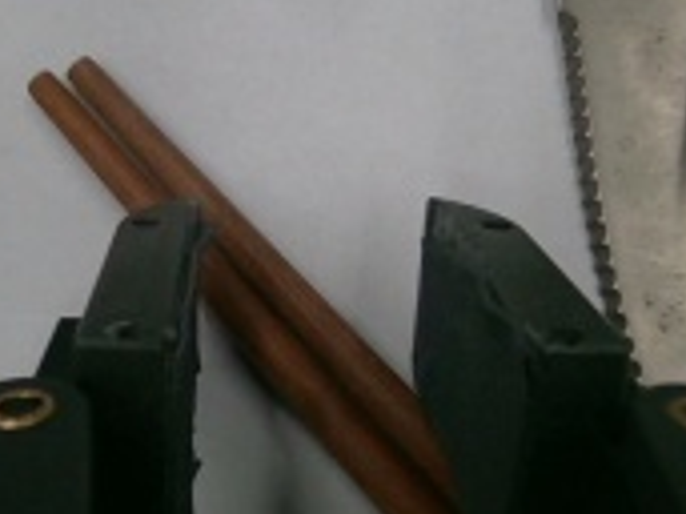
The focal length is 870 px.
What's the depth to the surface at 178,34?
12.0 cm.
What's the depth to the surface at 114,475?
6.8 cm.
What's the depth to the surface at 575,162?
12.1 cm.
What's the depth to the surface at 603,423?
7.1 cm.
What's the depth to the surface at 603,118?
12.2 cm.
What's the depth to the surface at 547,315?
7.4 cm.
